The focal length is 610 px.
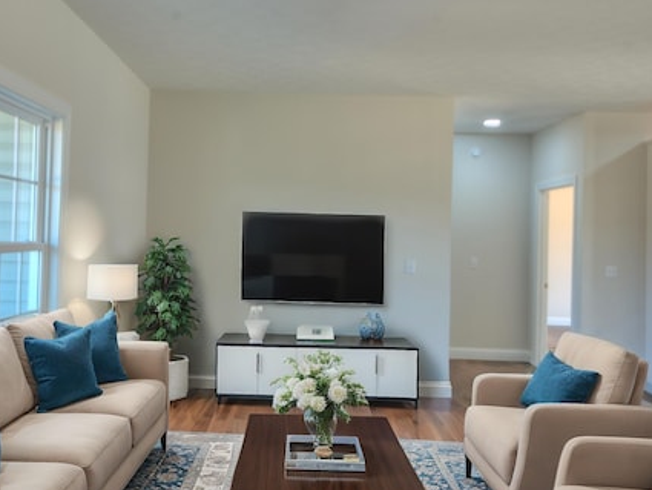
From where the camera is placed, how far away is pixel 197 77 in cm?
489

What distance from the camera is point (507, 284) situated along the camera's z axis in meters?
7.12

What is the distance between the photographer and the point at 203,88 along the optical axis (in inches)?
207

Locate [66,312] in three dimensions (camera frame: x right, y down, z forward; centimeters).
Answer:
(-153, 40, 353)

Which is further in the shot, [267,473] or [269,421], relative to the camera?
[269,421]

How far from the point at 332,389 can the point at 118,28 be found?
2.70 metres

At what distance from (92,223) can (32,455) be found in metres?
2.12

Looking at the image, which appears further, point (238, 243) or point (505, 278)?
point (505, 278)

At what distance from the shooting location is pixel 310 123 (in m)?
5.42

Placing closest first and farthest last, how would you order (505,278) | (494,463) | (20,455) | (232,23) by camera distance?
(20,455), (494,463), (232,23), (505,278)

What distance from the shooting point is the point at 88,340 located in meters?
3.17

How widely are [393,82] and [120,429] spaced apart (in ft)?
11.2

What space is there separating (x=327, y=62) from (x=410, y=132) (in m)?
1.34

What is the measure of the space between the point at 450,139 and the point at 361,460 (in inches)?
143

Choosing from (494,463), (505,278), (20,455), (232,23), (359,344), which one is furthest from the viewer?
(505,278)

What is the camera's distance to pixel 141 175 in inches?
205

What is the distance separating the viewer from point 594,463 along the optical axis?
2406mm

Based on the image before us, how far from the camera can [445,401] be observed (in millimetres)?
5310

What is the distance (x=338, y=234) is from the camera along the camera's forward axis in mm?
5382

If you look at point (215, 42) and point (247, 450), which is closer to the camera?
point (247, 450)

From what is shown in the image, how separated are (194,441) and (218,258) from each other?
6.00ft

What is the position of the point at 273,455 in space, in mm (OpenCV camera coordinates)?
(-223, 884, 2591)

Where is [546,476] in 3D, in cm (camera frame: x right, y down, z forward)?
(96, 101, 276)
